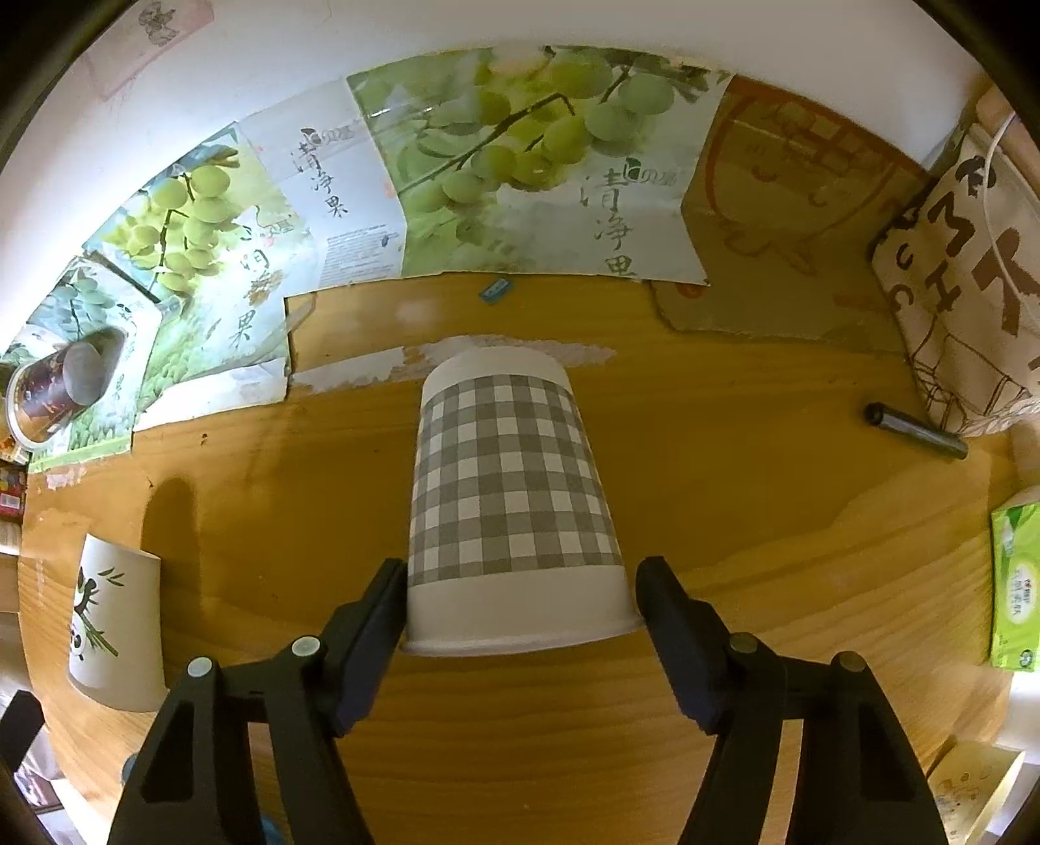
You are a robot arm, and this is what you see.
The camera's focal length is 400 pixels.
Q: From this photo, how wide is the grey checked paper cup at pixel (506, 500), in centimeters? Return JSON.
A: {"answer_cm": 5.3}
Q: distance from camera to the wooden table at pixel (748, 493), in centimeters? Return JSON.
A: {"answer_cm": 15.3}
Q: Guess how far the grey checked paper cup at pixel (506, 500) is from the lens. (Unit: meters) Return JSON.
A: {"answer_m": 0.094}
